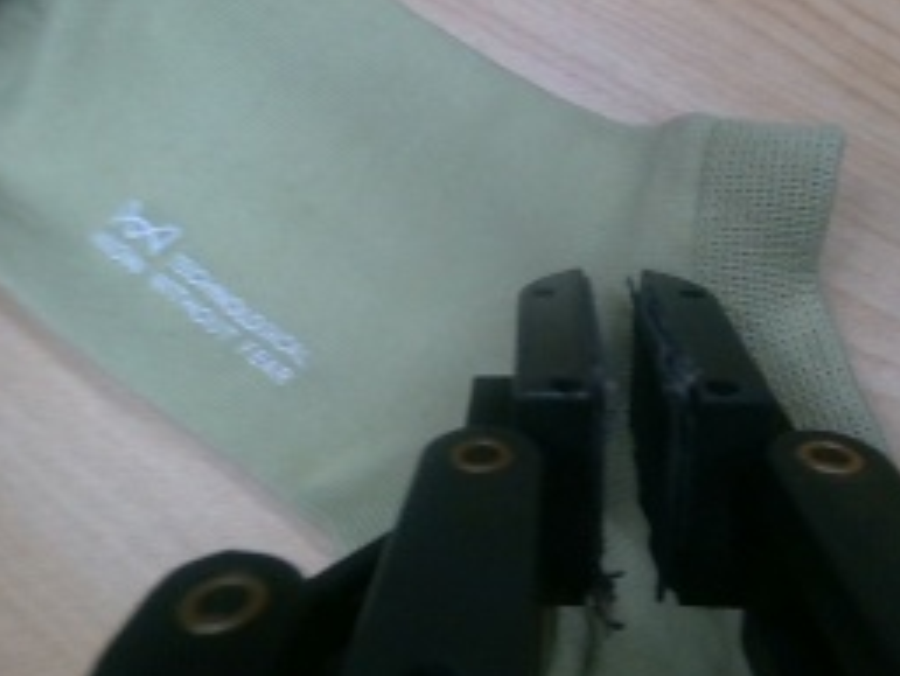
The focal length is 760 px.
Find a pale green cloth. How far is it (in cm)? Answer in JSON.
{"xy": [243, 173], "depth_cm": 12.6}
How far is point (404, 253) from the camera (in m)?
0.121
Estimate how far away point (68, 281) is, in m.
0.123
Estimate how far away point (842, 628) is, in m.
0.054
